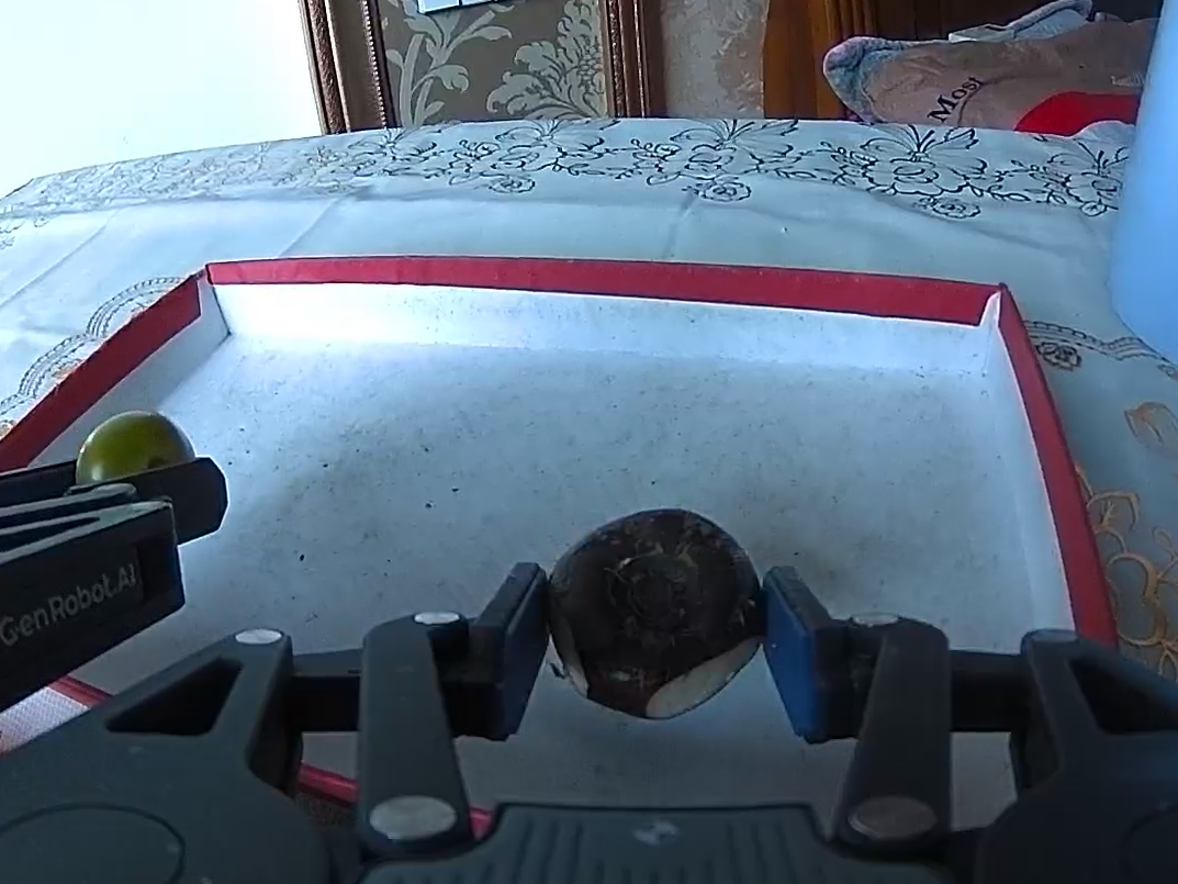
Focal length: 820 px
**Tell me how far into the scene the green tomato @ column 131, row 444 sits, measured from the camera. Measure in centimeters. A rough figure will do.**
17 centimeters.

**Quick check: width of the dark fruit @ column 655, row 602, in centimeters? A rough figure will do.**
3 centimeters.

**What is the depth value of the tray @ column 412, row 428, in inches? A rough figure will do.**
10 inches.

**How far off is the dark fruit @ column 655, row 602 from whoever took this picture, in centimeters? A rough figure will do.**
13 centimeters.

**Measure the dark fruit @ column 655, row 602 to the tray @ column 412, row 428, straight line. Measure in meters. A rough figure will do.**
0.16 meters.

